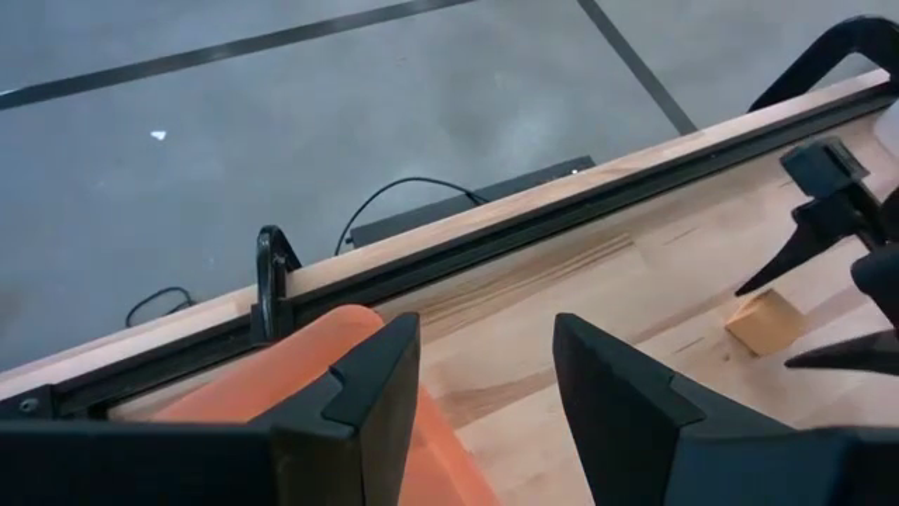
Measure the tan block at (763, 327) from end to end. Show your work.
Physical size ≈ 3.9 cm
Edge pixels: (746, 345), (788, 303)
Apparent size = √((788 - 746)² + (345 - 303)²) = 59 px
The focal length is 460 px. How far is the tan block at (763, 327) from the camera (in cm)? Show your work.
Distance from the camera = focal length × physical size / apparent size = 460 × 3.9 / 59 = 30.4 cm
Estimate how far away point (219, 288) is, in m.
1.215
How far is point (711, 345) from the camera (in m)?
0.323
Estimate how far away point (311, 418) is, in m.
0.060
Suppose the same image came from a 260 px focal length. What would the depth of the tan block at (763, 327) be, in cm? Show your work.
Distance from the camera = focal length × physical size / apparent size = 260 × 3.9 / 59 = 17.2 cm
